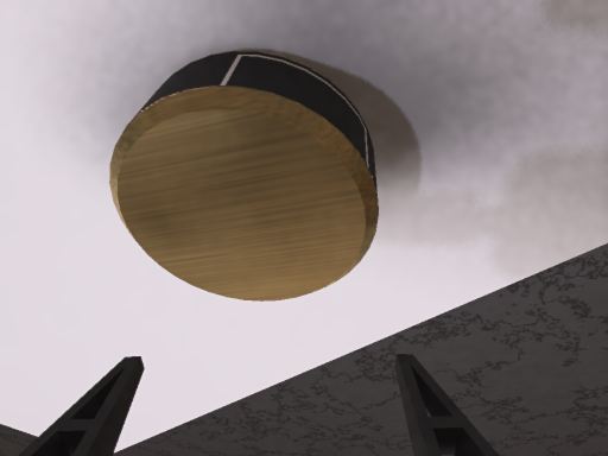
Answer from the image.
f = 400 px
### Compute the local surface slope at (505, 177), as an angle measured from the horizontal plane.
Roughly 0°.

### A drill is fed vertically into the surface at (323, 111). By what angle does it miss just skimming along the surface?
Roughly 1°.

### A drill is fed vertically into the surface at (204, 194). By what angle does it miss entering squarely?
Roughly 0°.

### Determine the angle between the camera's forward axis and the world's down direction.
Roughly 42°.

